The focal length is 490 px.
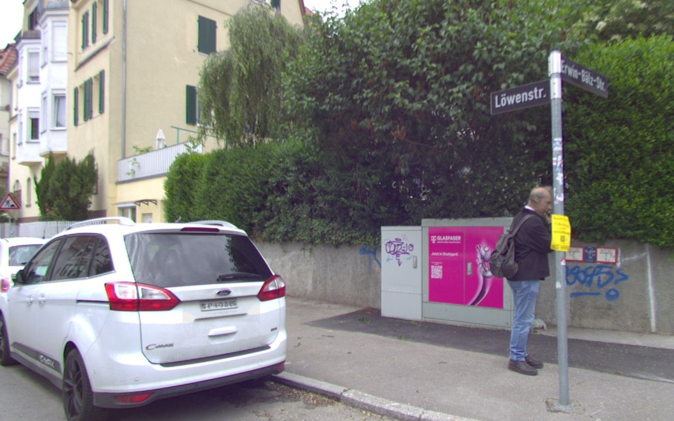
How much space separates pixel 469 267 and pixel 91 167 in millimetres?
18002

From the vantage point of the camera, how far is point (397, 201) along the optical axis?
817 cm

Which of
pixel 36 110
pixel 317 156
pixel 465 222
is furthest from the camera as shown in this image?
pixel 36 110

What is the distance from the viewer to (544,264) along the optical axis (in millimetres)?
4624

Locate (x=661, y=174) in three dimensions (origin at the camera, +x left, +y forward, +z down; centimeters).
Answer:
(-391, 572, -42)

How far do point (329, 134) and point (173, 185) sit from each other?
739 cm

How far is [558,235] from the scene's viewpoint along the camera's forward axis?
15.1 ft

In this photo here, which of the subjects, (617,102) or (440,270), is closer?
(617,102)

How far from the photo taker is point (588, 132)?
240 inches

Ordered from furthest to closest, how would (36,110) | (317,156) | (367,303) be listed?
1. (36,110)
2. (317,156)
3. (367,303)

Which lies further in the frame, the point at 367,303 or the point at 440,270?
the point at 367,303

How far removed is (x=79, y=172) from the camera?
19.9 m

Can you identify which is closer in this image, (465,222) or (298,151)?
(465,222)

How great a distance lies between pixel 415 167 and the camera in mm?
7877

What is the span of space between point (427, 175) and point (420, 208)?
2.18 ft

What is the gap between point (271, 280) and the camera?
4560 mm

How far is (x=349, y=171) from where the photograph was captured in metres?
8.59

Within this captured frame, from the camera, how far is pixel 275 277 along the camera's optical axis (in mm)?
4520

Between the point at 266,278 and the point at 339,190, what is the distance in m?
4.20

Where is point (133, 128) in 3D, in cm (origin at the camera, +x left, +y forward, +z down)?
(837, 2078, -325)

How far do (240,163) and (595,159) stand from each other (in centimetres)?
752

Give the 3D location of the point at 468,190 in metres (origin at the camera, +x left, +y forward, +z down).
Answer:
(-1.84, 6.75, -0.27)

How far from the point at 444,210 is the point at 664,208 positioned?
276 centimetres
